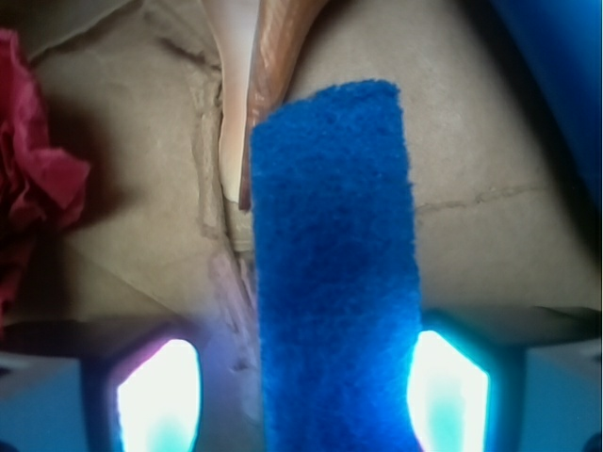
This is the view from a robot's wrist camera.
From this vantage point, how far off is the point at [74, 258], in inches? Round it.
3in, roughly.
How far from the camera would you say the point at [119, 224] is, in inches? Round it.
Roughly 3in from the viewpoint.
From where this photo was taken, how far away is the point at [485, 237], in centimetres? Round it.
Close to 7cm.
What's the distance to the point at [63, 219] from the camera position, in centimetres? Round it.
Looks like 6cm.
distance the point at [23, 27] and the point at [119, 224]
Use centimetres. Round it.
It comes to 5cm.
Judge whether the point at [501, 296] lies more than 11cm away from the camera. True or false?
False
